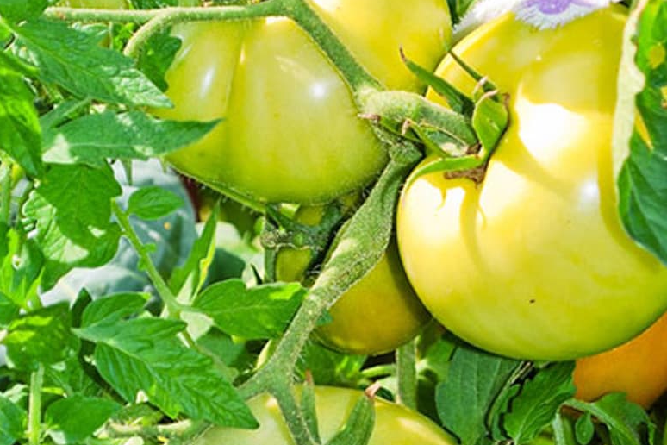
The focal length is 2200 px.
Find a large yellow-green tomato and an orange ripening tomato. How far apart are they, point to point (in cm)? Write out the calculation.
Large yellow-green tomato: at (548, 203), depth ≈ 54.1 cm
Orange ripening tomato: at (649, 353), depth ≈ 67.1 cm
Difference in the image plane ≈ 6.3 cm
Depth difference = 67.1 - 54.1 = 13.0 cm
Distance = sqrt(difference in the image plane^2 + depth difference^2) = sqrt(6.3^2 + 13.0^2) = 14.4 cm
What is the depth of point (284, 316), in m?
0.58
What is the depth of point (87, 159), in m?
0.53
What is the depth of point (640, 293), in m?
0.55
